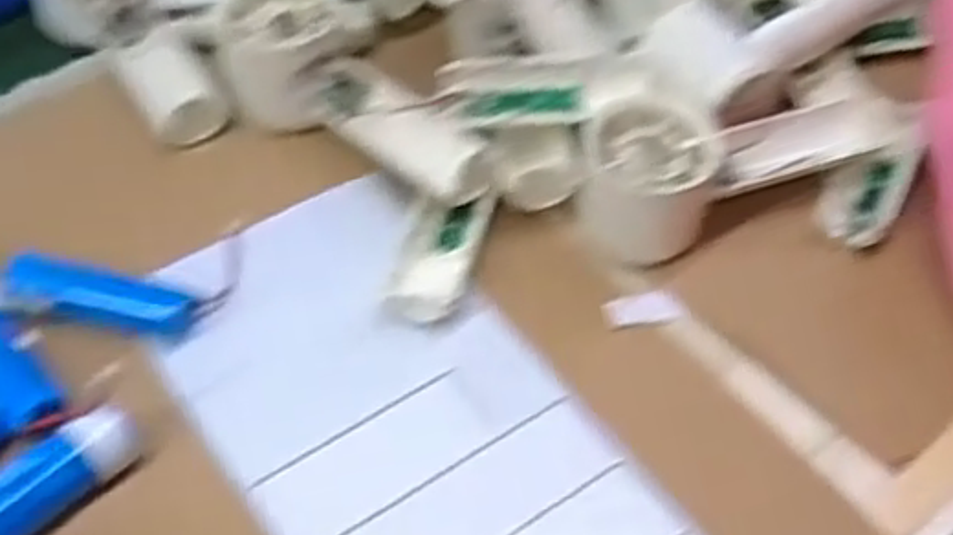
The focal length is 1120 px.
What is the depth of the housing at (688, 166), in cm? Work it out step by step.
Opposite edges: (583, 124), (908, 131)
Actual size ≈ 15.0 cm
Apparent size = sqrt((908 - 583)^2 + (131 - 124)^2) = 325 px
Distance = focal length * actual size / apparent size = 1120 * 15.0 / 325 = 51.7 cm
